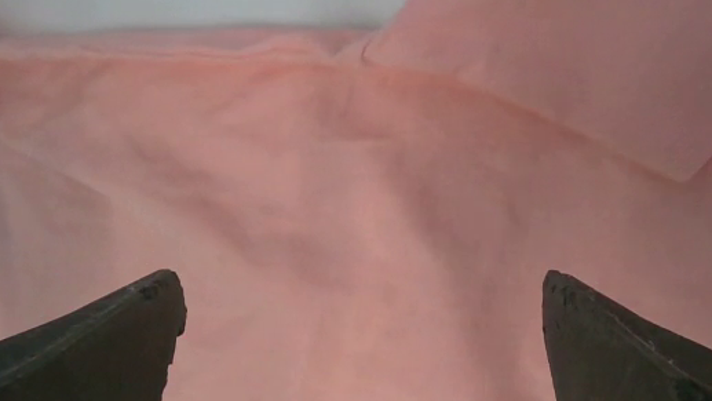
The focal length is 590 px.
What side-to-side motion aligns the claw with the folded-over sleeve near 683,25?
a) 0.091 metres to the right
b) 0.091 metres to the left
a

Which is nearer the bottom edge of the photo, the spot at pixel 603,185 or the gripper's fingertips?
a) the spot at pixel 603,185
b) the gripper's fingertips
b

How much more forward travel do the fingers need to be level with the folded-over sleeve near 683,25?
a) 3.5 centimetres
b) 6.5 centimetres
b

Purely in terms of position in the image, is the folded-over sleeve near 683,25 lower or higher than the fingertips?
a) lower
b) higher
b

